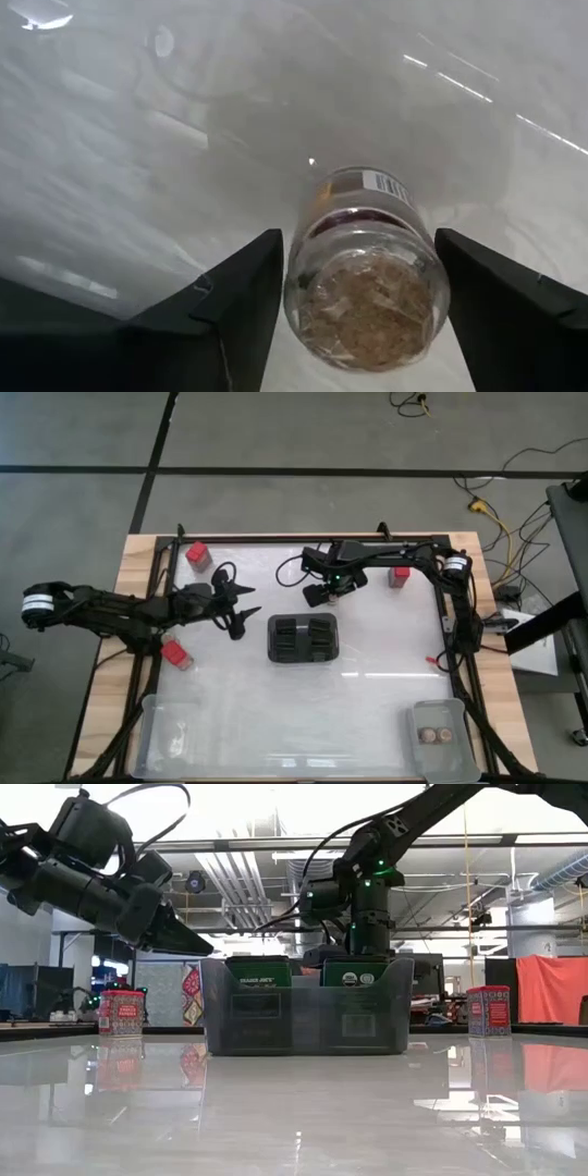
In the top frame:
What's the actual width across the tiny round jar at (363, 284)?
3.8cm
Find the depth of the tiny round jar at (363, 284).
8.4cm
